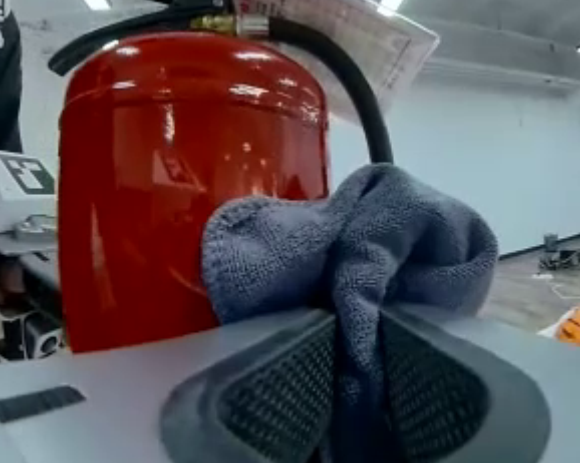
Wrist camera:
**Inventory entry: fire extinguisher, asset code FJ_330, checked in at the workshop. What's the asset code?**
The asset code is FJ_330.

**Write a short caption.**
A gripper holds a crumpled blue-grey cloth in front of a red fire extinguisher.

**Please tell me whether the surface at (534, 327) or the surface at (564, 225) is farther from the camera.**
The surface at (564, 225)

**Let me know the depth of the surface at (285, 219). Answer in cm.**
Approx. 11 centimetres

**Which one is less deep in the scene, the surface at (566, 83) or the surface at (217, 25)?**
The surface at (217, 25)

**Let me know whether the soft grey cloth @ (350, 243) is farther from the camera than 20 centimetres.**
No

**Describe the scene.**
A gripper with two dark, textured fingers is pinching a bunched-up blue-grey cloth above a pale grey surface. Behind it stands a shiny red fire extinguisher with a black hose and a tag. The background is an indoor space with a white wall and ceiling lights.

